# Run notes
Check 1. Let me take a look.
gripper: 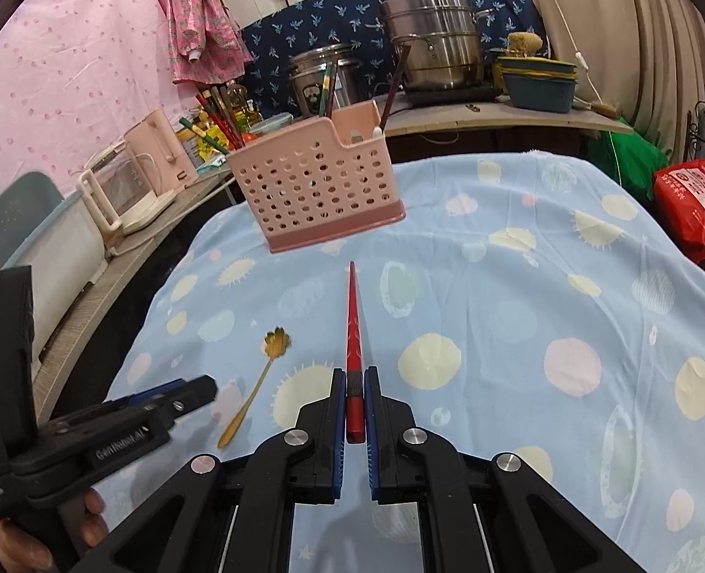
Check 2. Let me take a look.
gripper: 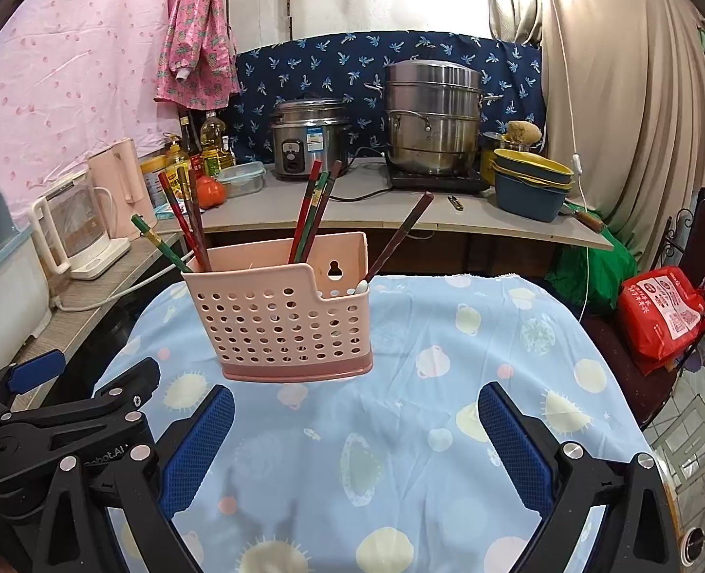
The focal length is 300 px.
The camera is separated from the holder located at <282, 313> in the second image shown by 284 mm.
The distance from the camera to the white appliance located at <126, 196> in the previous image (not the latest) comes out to 744 mm.
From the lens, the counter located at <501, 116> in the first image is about 558 mm away.
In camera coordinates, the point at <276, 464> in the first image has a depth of 62 mm.
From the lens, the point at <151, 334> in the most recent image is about 384 mm away.
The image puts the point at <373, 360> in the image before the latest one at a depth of 226 mm.
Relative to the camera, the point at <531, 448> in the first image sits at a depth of 138 mm.
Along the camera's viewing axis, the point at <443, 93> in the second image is 619 mm out.
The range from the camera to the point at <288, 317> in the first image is 290 mm.
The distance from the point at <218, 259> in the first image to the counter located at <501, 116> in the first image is 665 mm.
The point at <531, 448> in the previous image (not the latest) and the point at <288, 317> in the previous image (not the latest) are 238 mm apart.
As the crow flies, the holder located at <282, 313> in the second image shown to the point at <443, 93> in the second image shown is 678 mm.
